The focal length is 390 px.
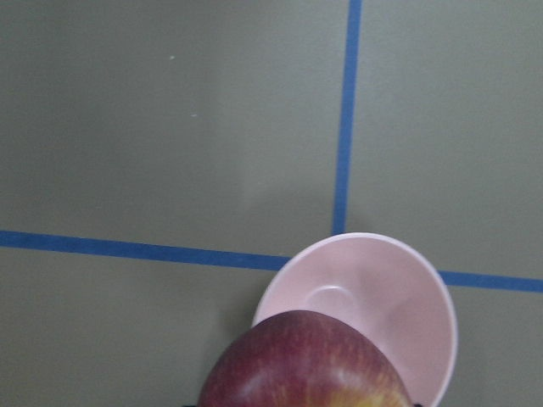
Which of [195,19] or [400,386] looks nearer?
[400,386]

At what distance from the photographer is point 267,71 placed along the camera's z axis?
0.287 meters

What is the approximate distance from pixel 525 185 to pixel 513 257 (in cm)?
5.9

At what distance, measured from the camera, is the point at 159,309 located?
10.40 inches

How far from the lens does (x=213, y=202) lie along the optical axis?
0.897 feet

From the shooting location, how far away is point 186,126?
275mm

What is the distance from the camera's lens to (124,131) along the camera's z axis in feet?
0.883

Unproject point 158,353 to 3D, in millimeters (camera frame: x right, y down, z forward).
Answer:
(-75, 99, 262)

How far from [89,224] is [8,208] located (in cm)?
5.1

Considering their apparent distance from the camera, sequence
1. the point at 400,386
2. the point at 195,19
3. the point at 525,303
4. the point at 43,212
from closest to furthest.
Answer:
the point at 400,386, the point at 43,212, the point at 195,19, the point at 525,303

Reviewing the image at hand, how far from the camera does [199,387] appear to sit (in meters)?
0.265

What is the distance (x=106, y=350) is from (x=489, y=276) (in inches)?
11.11

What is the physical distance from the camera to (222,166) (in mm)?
276

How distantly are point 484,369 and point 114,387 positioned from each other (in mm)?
264

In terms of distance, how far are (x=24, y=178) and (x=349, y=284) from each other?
0.230 metres

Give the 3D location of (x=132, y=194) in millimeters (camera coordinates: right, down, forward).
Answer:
(-94, -7, 266)

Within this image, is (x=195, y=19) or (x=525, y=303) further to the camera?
(x=525, y=303)

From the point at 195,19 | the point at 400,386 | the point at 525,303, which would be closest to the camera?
the point at 400,386

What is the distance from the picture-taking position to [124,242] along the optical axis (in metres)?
0.263

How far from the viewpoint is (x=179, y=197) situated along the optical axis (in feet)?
0.887

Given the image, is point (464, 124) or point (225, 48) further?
point (464, 124)

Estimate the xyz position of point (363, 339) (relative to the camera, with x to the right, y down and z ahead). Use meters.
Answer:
(0.036, 0.052, 0.153)

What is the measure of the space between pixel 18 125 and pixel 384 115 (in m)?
0.257
